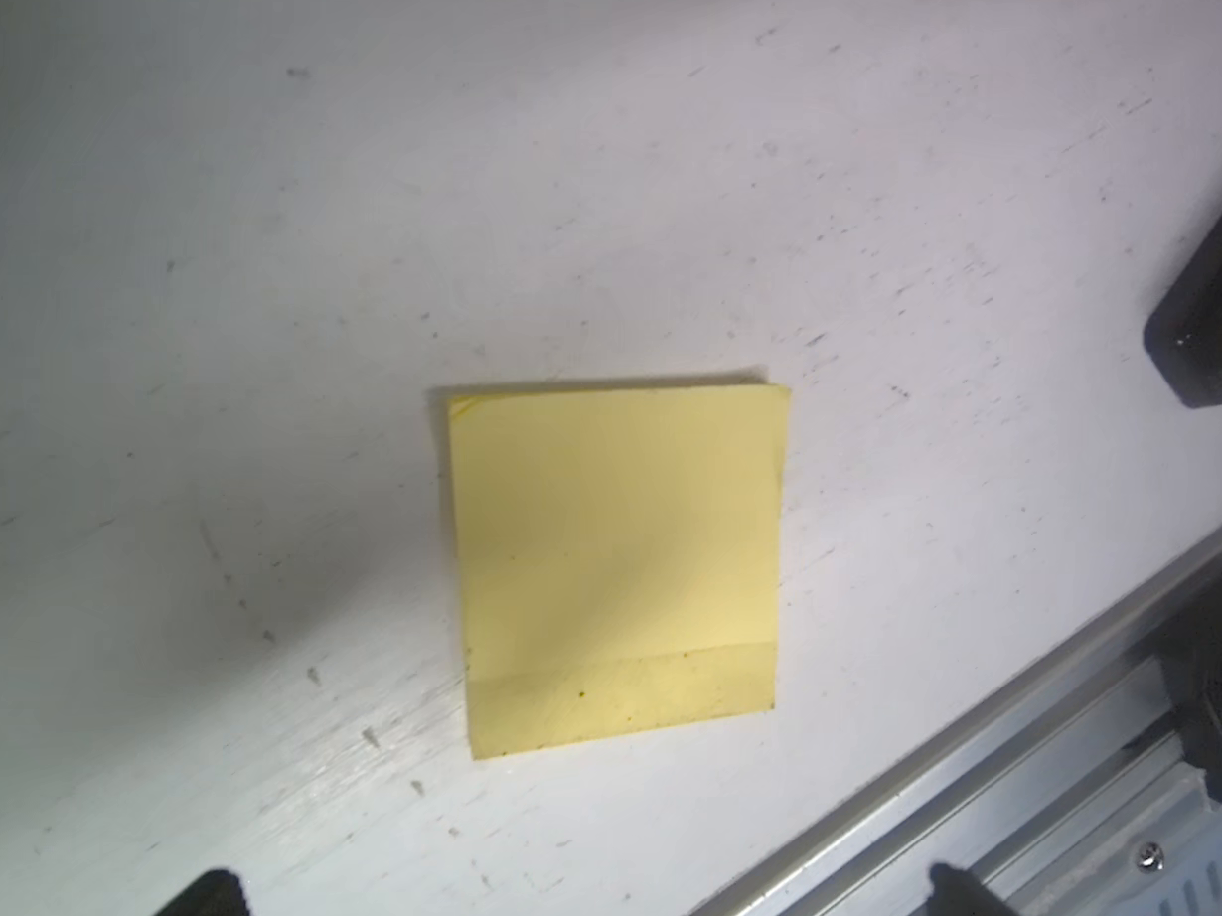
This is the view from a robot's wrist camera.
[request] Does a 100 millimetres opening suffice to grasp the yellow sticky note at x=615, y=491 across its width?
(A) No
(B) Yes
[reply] (B)
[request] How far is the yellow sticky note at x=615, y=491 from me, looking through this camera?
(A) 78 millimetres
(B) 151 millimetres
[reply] (B)
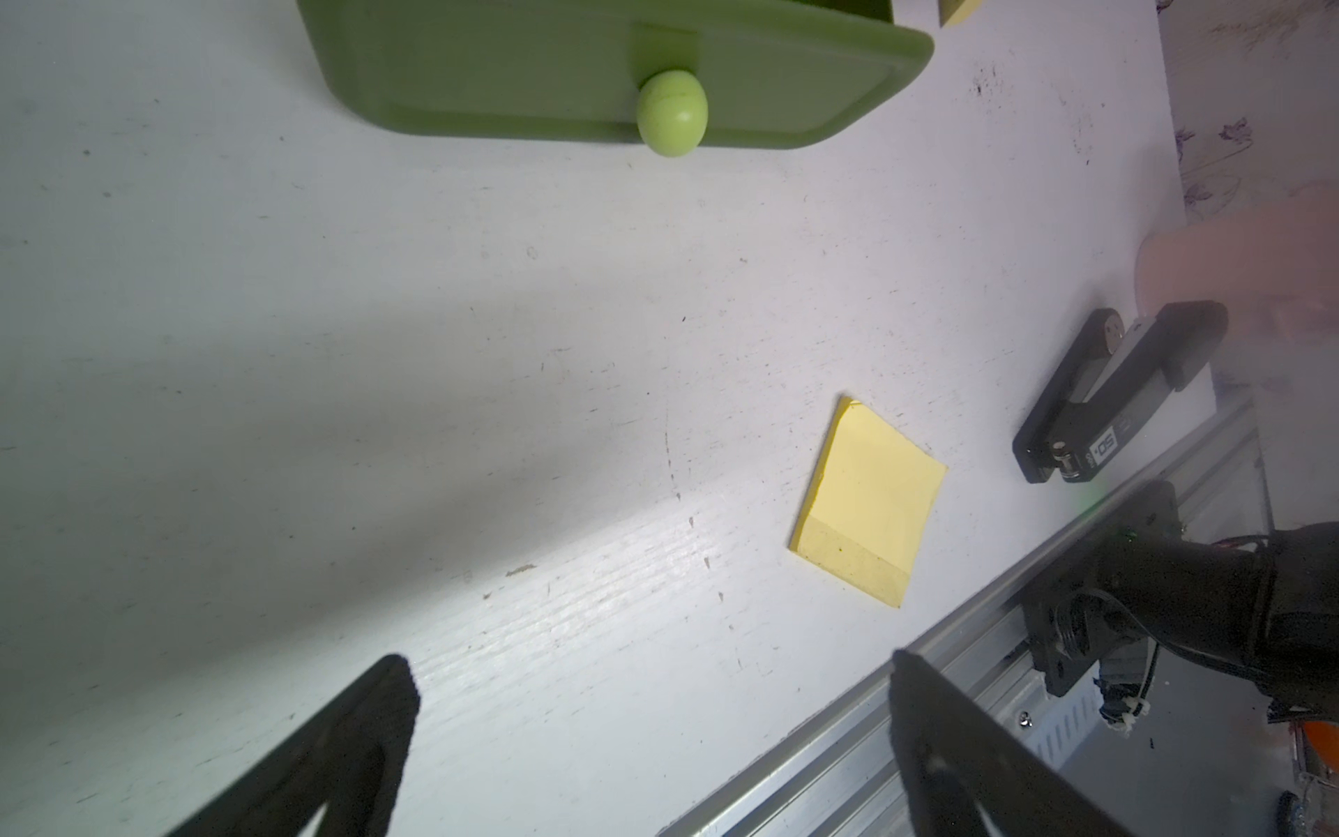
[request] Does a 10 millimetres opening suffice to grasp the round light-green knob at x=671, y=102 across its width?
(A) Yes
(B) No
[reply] (B)
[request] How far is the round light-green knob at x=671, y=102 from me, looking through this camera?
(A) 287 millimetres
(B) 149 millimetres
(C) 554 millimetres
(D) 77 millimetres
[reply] (B)
